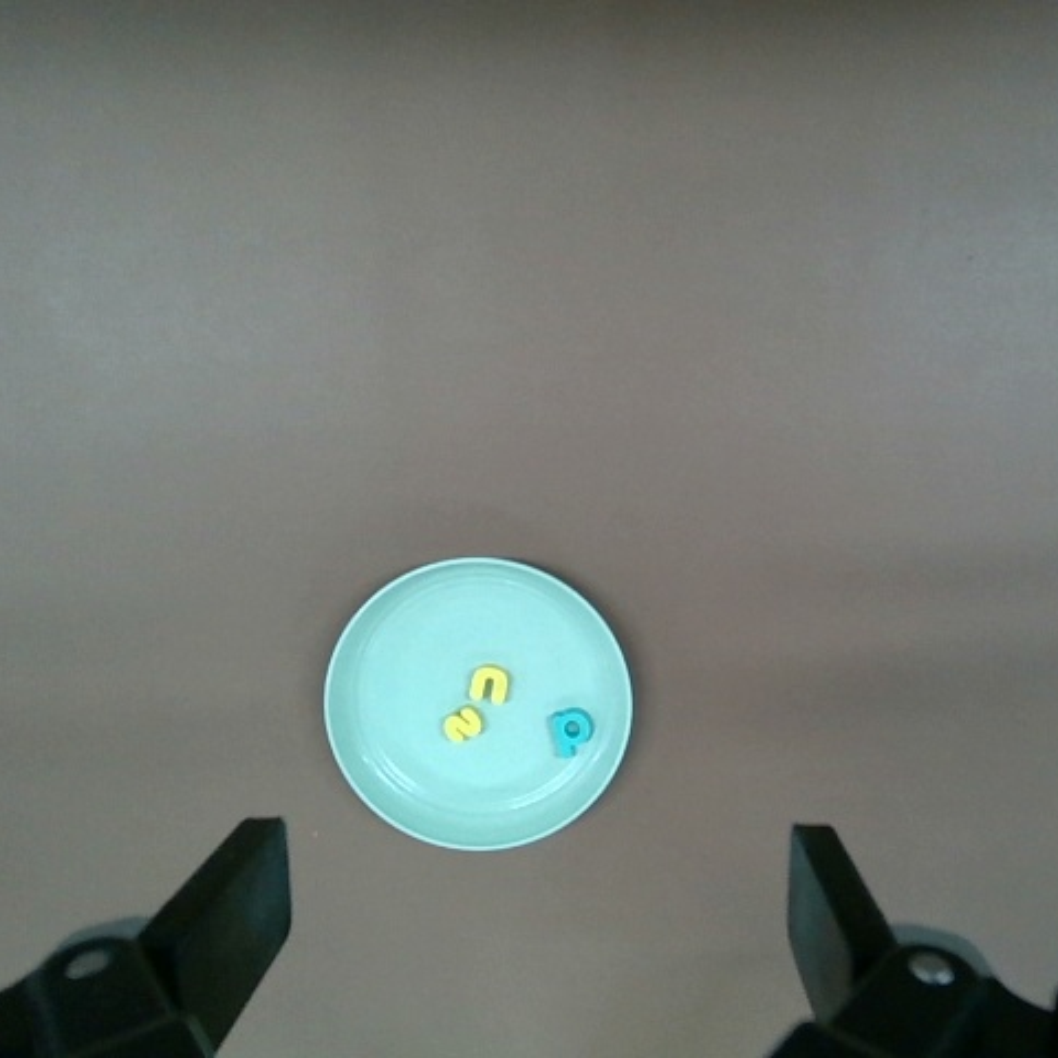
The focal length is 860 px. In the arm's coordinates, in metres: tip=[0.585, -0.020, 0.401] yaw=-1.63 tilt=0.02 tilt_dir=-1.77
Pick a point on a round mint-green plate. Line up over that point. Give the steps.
Round mint-green plate: pixel (472, 761)
Where the gripper would land: (566, 551)
Error right in the picture: about -0.065 m
Error up in the picture: about -0.142 m
Picture right, in the arm's axes = (cos(yaw), sin(yaw)) = (cos(-1.63), sin(-1.63)) = (-0.059, -0.998)
Picture up, in the arm's axes = (-sin(yaw), cos(yaw)) = (0.998, -0.059)
Move = error right * picture right + error up * picture up = -0.065 * (-0.059, -0.998) + (-0.142) * (0.998, -0.059) = (-0.138, 0.073) m
New position = tip + move = (0.585, -0.020) + (-0.138, 0.073) = (0.447, 0.053) m
Distance to move = sqrt((-0.138)^2 + 0.073^2) = 0.156 m
Lined up already (within 0.02 m)? 0.156 >= 0.02, so no
